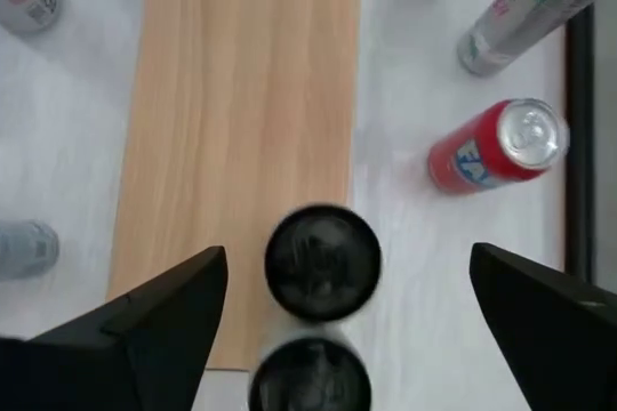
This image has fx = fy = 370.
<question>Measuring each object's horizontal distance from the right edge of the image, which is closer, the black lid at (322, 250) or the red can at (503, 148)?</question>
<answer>the red can</answer>
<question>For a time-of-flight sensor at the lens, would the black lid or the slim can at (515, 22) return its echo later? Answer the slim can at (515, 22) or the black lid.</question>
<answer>the slim can</answer>
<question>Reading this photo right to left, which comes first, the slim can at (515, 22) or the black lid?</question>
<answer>the slim can</answer>
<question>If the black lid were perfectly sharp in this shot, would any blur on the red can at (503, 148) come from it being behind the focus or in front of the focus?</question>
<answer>behind the focus</answer>
